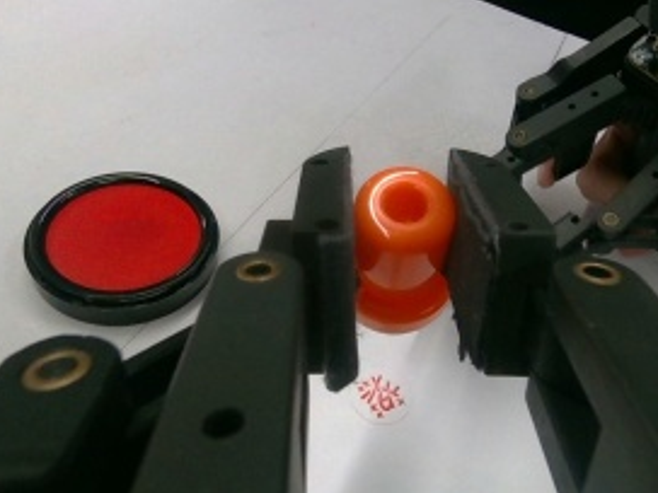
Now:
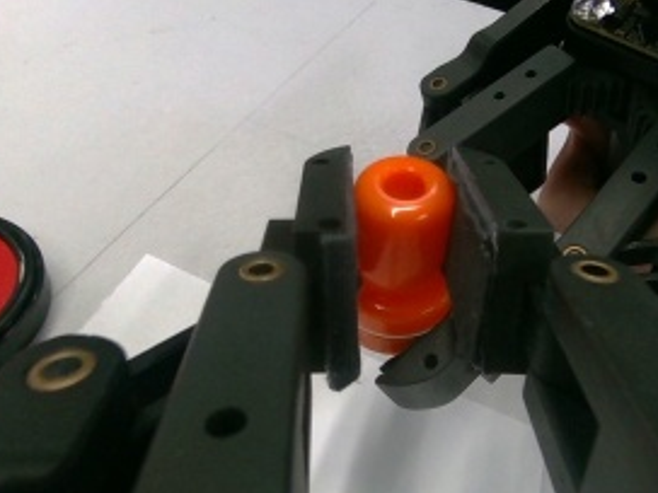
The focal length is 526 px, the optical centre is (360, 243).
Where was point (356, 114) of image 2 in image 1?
[440, 118]
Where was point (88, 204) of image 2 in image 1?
[234, 178]
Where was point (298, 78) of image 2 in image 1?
[389, 83]
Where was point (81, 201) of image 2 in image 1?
[229, 176]
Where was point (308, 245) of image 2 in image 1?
on the gripper
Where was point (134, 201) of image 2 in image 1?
[269, 179]
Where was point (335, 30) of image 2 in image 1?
[416, 41]
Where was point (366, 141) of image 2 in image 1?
[449, 141]
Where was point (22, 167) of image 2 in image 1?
[180, 145]
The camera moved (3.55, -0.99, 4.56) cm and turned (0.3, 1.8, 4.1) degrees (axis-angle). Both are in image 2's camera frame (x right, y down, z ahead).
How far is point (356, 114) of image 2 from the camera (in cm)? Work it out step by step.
Match in image 1: (440, 118)
Lens distortion: small
With the camera's turn undone = (440, 118) rotated by (-0.3, -1.8, -4.1) degrees = (414, 117)
Parallax in x = 414 - 356 = 58 px
Pixels from centre = 414 - 360 = 54 px
Depth = (focal length · move right - pixels from centre · move ahead) / parallax = (526 · 3.55 - 54 · 4.56) / 58 = (1867.3 - 246.24) / 58 = 1621.06 / 58 = 27.9 cm
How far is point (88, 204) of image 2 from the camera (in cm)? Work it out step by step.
Match in image 1: (234, 178)
Lens distortion: small
With the camera's turn undone = (234, 178) rotated by (-0.3, -1.8, -4.1) degrees = (212, 190)
Parallax in x = 212 - 88 = 124 px
Pixels from centre = 212 - 360 = -148 px
Depth = (focal length · move right - pixels from centre · move ahead) / parallax = (526 · 3.55 - (-148) · 4.56) / 124 = (1867.3 - (-674.88)) / 124 = 2542.18 / 124 = 20.5 cm
